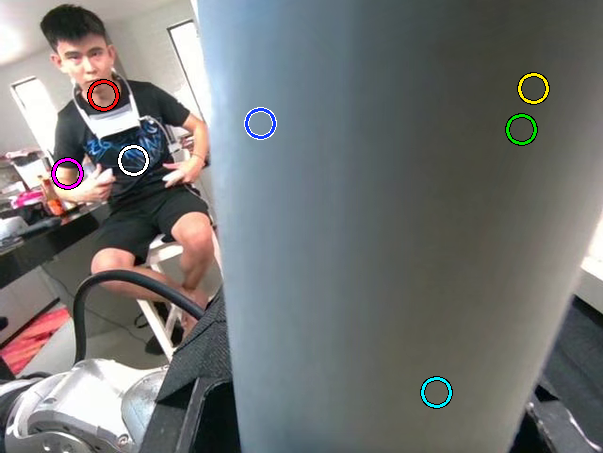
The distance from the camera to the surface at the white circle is 52.0 inches.
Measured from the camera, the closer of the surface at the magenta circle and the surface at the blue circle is the surface at the blue circle.
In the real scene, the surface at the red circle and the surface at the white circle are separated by 8.9 inches, point to point.
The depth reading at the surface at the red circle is 48.8 inches.
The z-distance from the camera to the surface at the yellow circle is 1.5 inches.
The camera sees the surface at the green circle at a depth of 1.6 inches.
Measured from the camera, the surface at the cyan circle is 2.2 inches away.
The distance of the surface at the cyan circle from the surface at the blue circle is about 1.8 inches.
